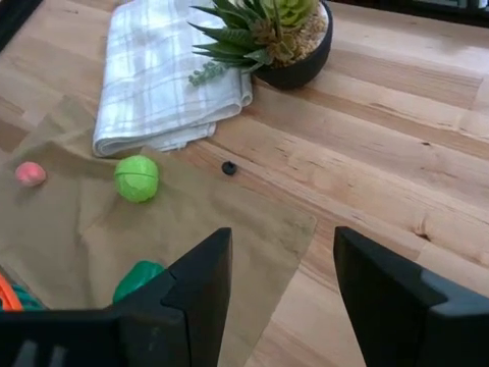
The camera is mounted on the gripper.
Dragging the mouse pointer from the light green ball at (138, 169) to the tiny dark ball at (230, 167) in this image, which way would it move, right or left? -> right
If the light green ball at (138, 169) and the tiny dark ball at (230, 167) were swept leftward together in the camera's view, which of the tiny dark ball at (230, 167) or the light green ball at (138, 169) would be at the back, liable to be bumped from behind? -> the tiny dark ball
